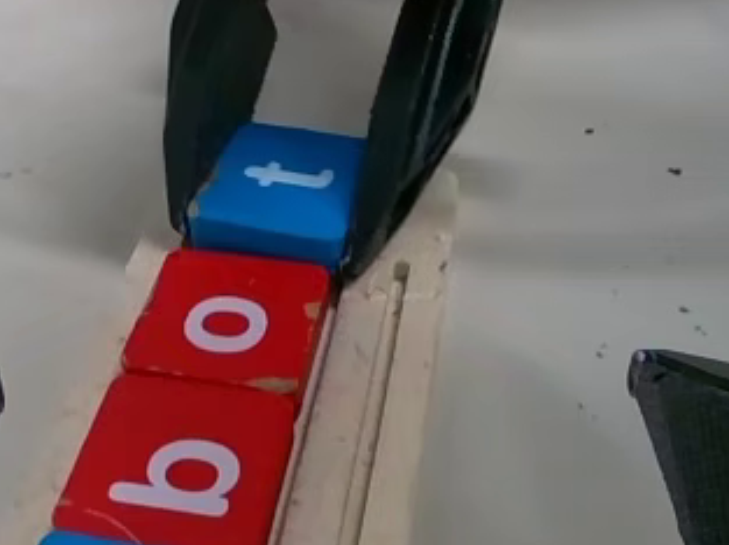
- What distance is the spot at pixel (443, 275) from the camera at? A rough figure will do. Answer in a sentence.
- The z-distance from the camera to the spot at pixel (443, 275) is 167 mm.
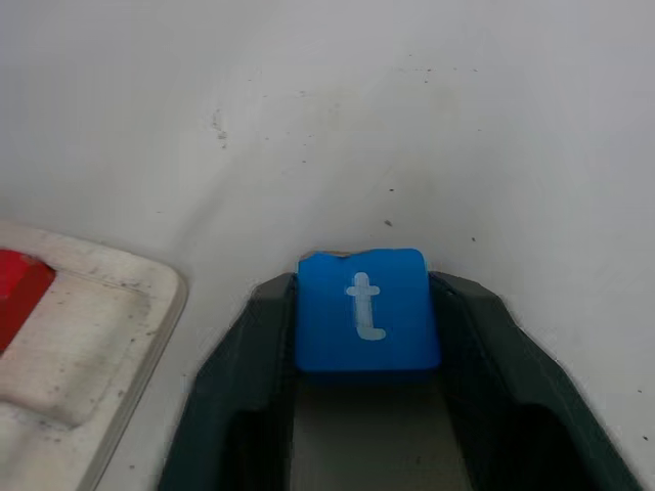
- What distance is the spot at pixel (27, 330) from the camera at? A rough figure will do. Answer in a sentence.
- The z-distance from the camera to the spot at pixel (27, 330) is 102 mm.
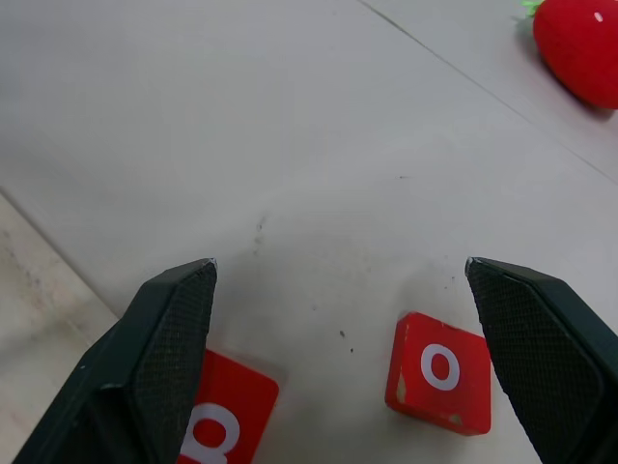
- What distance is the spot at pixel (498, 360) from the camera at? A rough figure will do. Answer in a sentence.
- The z-distance from the camera to the spot at pixel (498, 360) is 87 mm.
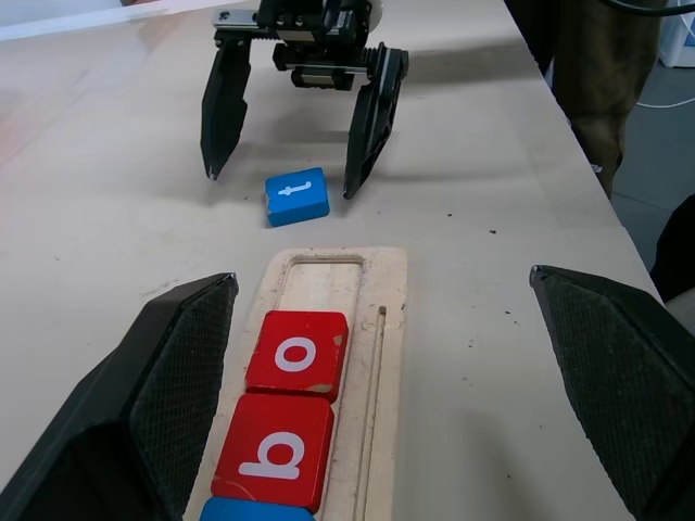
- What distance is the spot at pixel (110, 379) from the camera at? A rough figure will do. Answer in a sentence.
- The z-distance from the camera to the spot at pixel (110, 379) is 61 mm.
